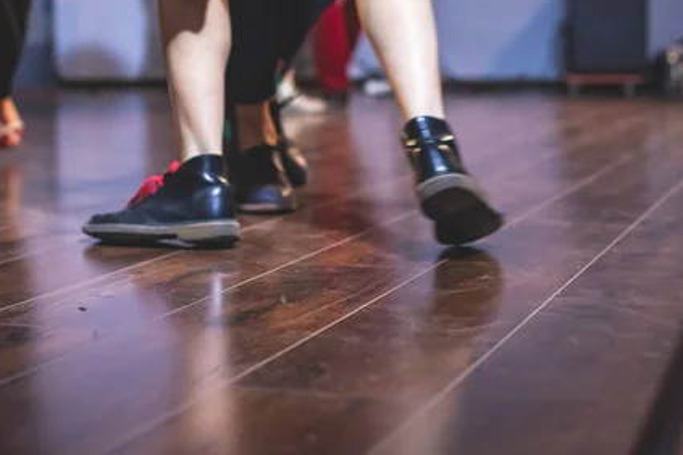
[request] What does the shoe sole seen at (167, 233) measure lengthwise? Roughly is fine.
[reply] 0.3 meters
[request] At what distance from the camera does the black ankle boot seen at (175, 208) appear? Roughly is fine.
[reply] 3.4 meters
